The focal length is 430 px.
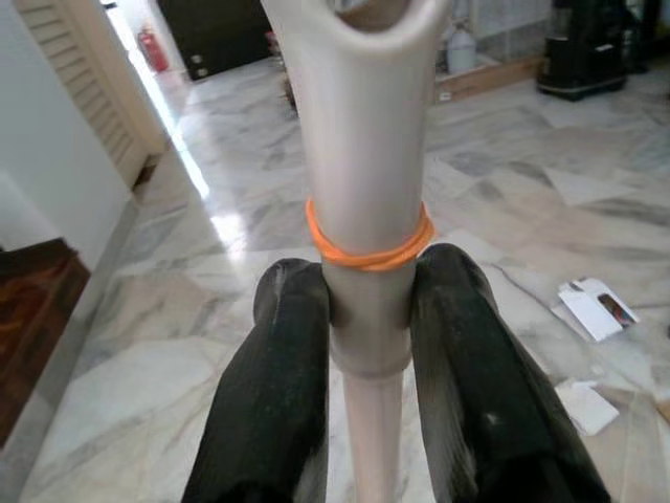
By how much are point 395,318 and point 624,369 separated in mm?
967

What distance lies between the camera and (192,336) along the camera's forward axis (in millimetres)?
1222

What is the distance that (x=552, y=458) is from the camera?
0.08 meters

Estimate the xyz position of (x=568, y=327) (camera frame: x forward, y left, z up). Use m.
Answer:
(0.949, -0.517, -0.168)

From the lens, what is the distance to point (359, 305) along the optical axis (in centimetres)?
8.7

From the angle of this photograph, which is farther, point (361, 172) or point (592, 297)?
point (592, 297)

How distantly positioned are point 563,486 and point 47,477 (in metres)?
1.23

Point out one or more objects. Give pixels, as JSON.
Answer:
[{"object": "orange rubber band", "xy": [366, 258]}]

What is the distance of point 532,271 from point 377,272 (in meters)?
1.13

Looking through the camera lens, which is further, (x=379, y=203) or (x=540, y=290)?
(x=540, y=290)

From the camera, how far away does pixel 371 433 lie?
13.1cm

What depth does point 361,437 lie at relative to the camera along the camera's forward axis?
134mm

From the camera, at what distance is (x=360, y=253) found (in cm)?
7.7

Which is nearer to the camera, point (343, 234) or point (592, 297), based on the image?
point (343, 234)

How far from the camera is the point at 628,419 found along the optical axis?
0.78 meters

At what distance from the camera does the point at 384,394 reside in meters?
0.12

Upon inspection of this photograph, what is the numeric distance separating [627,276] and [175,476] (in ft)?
3.60

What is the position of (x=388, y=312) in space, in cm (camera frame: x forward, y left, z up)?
(9.0, -1.1, -1.3)
